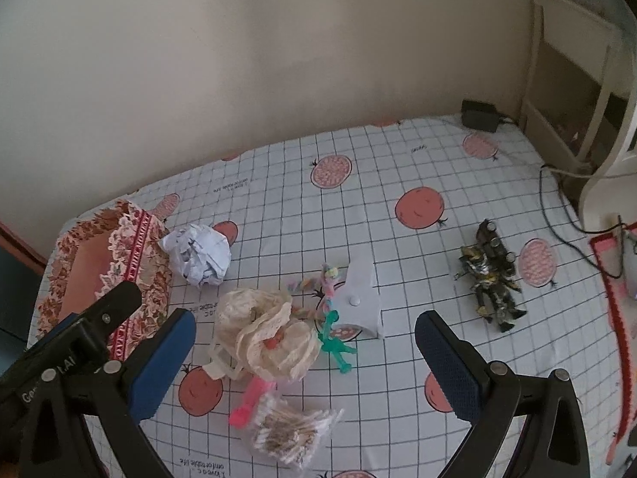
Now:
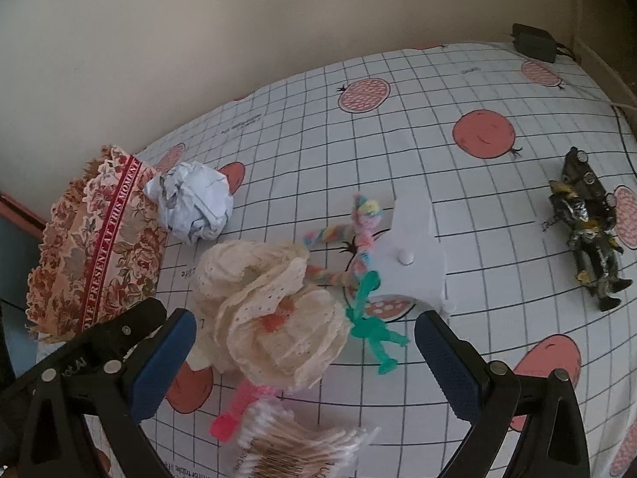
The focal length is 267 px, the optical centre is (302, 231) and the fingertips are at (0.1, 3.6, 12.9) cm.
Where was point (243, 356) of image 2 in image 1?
[257, 364]
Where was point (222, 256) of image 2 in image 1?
[235, 300]
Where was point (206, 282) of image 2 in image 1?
[226, 318]
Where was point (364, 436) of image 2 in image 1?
[334, 414]
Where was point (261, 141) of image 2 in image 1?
[249, 205]
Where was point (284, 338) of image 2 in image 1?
[281, 352]
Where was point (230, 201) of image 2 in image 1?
[230, 256]
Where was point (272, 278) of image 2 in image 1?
[272, 315]
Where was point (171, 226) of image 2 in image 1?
[186, 275]
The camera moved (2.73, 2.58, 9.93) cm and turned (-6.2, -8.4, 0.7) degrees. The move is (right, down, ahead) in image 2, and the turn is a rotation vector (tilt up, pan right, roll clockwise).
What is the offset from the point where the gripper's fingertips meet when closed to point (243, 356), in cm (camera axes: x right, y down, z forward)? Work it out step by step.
In image 1: (257, 364)
Lens distortion: significant, but it mostly cancels in the depth
Corrected for the turn = (257, 364) rotated by (6.2, 8.4, -0.7) degrees = (299, 328)
Parallax in x = 299 - 243 = 56 px
Pixels from centre = 299 - 302 = -3 px
Depth = (focal length * move right - pixels from centre * move ahead) / parallax = (267 * 2.73 - (-3) * 9.93) / 56 = (728.91 - (-29.79)) / 56 = 758.7 / 56 = 13.5 cm
Right of the camera: about -3.3 cm
Down from the camera: about 6.9 cm
Offset = (right, down, depth) - fingertips = (-3.3, 6.9, 13.5) - (0.1, 3.6, 12.9) = (-3.4, 3.3, 0.6) cm
Is that point where the fingertips would close? no
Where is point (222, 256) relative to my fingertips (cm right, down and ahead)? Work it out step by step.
In image 1: (235, 300)
Lens distortion: small
Corrected for the turn = (235, 300) rotated by (6.2, 8.4, -0.7) degrees = (277, 269)
Parallax in x = 277 - 222 = 55 px
Pixels from centre = 277 - 302 = -25 px
Depth = (focal length * move right - pixels from centre * move ahead) / parallax = (267 * 2.73 - (-25) * 9.93) / 55 = (728.91 - (-248.25)) / 55 = 977.16 / 55 = 17.8 cm
Right of the camera: about -5.5 cm
Down from the camera: about 1.7 cm
Offset = (right, down, depth) - fingertips = (-5.5, 1.7, 17.8) - (0.1, 3.6, 12.9) = (-5.6, -1.9, 4.9) cm
Is that point where the fingertips would close? no
